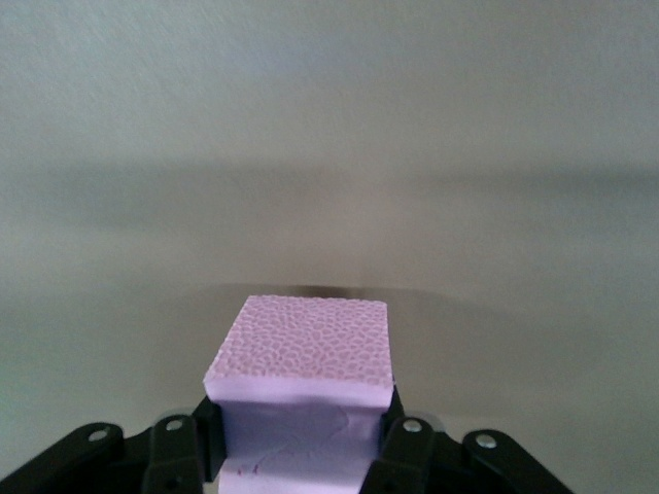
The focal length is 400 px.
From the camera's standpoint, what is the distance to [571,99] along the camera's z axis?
0.16 m

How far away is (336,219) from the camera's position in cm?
18.8

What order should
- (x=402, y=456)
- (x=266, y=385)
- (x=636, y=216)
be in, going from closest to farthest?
1. (x=402, y=456)
2. (x=266, y=385)
3. (x=636, y=216)

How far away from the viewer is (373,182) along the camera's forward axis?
180mm

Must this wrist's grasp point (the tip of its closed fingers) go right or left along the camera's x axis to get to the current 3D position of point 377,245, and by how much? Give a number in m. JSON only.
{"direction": "right", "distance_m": 0.032}

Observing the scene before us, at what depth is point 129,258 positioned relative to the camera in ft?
0.66

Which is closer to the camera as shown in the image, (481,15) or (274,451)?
(274,451)

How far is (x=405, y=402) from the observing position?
0.22 meters

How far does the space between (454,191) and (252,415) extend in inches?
4.90

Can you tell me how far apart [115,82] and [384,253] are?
0.465 ft

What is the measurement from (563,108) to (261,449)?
0.578ft

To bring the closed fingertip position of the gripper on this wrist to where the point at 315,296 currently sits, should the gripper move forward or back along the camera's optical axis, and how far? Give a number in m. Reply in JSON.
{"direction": "forward", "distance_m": 0.038}

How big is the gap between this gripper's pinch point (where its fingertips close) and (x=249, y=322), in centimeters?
4.1

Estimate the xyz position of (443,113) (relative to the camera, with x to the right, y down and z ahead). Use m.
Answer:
(0.047, -0.058, 0.168)

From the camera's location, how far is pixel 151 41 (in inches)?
6.48

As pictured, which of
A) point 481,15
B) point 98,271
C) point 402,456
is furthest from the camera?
point 98,271

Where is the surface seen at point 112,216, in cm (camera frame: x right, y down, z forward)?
(-10.8, -1.7, 19.4)

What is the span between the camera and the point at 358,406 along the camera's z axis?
0.12 m

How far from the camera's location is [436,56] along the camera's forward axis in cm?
16.0

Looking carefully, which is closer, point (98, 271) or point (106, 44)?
point (106, 44)

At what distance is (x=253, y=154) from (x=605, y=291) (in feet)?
0.59

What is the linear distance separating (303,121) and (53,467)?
144 millimetres

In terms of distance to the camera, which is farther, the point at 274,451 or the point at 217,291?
the point at 217,291

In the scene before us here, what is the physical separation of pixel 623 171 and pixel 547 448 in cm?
15.9

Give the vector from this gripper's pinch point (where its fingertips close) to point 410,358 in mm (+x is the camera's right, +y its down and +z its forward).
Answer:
(52, -5, 48)

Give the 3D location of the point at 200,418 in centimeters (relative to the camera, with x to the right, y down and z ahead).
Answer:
(-4.1, 5.1, 12.2)

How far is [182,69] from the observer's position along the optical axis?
0.17 m
